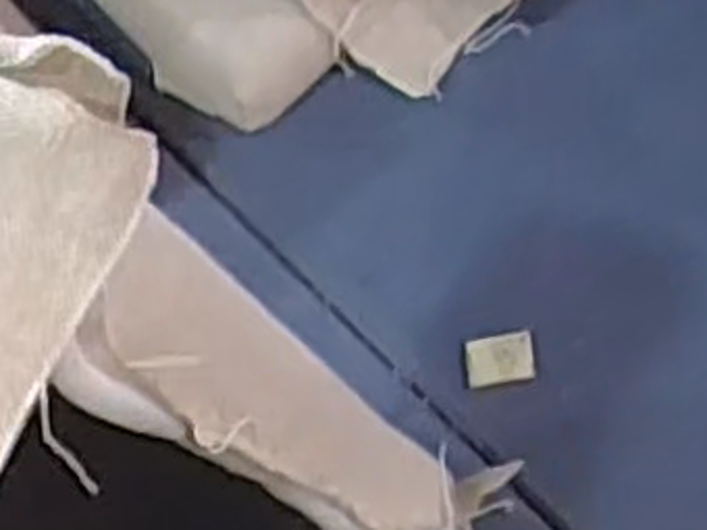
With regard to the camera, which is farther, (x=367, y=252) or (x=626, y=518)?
(x=367, y=252)

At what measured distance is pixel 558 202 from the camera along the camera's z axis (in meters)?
0.784

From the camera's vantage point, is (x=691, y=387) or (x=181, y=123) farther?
(x=181, y=123)

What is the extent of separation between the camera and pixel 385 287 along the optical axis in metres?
0.775

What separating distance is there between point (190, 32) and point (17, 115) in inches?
18.54

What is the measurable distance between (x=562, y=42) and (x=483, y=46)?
0.049 meters

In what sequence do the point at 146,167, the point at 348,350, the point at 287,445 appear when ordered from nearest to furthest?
1. the point at 146,167
2. the point at 287,445
3. the point at 348,350

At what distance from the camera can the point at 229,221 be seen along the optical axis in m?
0.814

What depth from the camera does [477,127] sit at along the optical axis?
797 mm

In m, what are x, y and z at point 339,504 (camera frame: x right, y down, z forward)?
(-0.006, 0.097, 0.556)

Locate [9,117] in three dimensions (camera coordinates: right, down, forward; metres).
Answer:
(-0.074, -0.032, 0.313)

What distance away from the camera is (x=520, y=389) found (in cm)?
73.8

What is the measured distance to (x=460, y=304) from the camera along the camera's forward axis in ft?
2.482

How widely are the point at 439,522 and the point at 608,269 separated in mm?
195

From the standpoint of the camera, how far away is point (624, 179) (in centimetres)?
79.3

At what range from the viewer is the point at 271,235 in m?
0.804

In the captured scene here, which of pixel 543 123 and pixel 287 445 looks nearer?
pixel 287 445

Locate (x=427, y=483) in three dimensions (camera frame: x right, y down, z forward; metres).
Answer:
(0.034, 0.102, 0.639)

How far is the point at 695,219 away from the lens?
2.556 ft

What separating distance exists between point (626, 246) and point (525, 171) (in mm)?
73

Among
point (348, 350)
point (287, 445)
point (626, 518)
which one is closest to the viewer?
point (287, 445)

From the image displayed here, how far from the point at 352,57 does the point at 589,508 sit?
0.290 m

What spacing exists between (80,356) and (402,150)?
1.442 ft
